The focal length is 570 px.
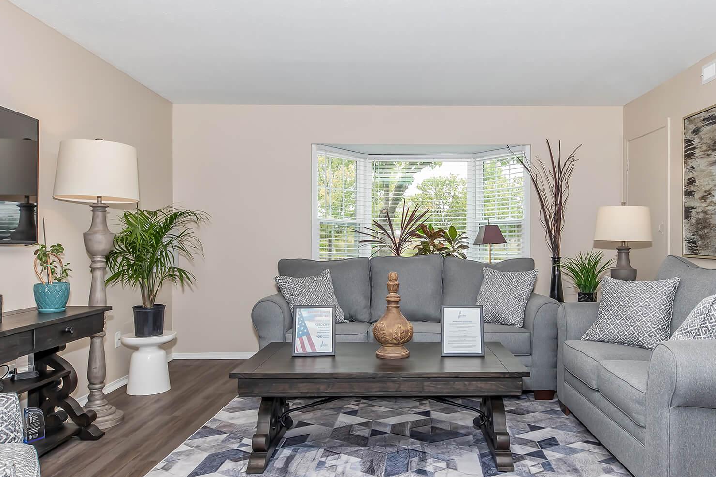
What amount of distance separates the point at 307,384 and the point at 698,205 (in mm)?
2984

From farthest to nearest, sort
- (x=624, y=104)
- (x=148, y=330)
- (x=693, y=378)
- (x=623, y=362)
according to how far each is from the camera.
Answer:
(x=624, y=104)
(x=148, y=330)
(x=623, y=362)
(x=693, y=378)

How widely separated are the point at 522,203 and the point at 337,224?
6.25ft

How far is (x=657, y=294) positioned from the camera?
128 inches

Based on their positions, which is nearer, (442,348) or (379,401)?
(442,348)

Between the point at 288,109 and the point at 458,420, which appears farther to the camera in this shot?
the point at 288,109

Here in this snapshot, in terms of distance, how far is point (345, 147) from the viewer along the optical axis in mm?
5960

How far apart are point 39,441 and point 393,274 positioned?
202cm

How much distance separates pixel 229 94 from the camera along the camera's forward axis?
5.20 metres

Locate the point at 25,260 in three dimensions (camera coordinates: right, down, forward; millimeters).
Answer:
(-1910, 133, 3541)

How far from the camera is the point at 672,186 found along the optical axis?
4242mm

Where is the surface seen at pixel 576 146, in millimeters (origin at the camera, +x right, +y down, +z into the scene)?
(2097, -885, 5291)

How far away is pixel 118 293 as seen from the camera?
464 cm

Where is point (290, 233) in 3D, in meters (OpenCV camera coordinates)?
(-0.62, -0.04, 5.50)

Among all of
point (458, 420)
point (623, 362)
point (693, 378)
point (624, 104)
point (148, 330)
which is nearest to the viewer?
point (693, 378)

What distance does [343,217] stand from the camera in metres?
6.11

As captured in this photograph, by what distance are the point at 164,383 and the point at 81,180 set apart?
5.55ft

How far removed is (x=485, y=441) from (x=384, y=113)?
11.0 feet

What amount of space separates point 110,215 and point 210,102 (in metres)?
1.51

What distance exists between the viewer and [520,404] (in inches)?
149

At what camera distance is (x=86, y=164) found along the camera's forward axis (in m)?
3.45

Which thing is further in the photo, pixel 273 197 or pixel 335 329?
pixel 273 197

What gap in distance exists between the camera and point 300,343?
3.18m
